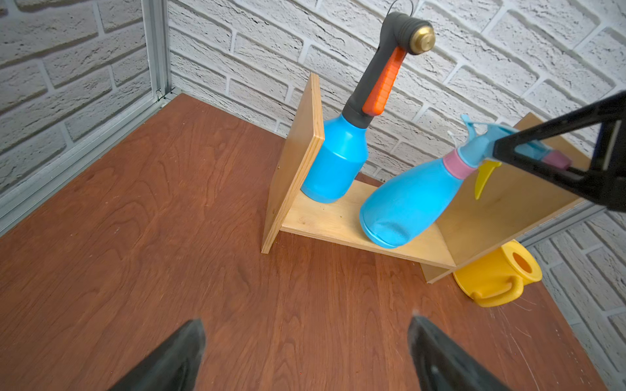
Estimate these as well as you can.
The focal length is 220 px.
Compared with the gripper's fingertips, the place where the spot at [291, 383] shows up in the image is lower.
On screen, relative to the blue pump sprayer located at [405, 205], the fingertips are lower.
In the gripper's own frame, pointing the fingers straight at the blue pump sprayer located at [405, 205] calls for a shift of 12 cm to the right and 4 cm down.
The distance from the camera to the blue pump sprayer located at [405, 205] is 27 cm.
